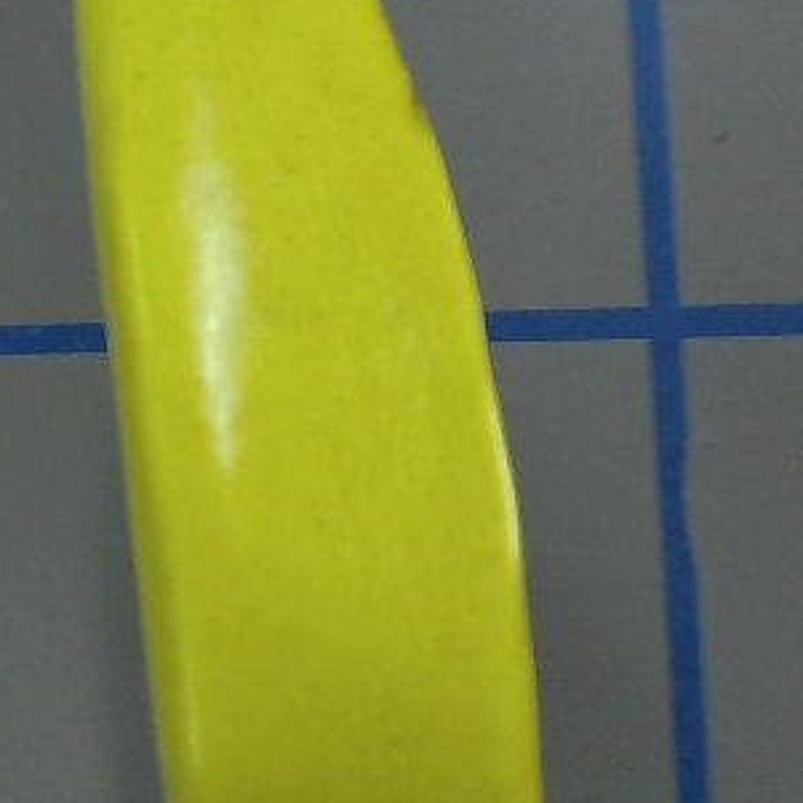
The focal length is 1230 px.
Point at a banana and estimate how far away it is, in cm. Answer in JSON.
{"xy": [318, 470], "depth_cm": 11.9}
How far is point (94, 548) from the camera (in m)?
0.41
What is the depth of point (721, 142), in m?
0.38
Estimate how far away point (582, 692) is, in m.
0.38
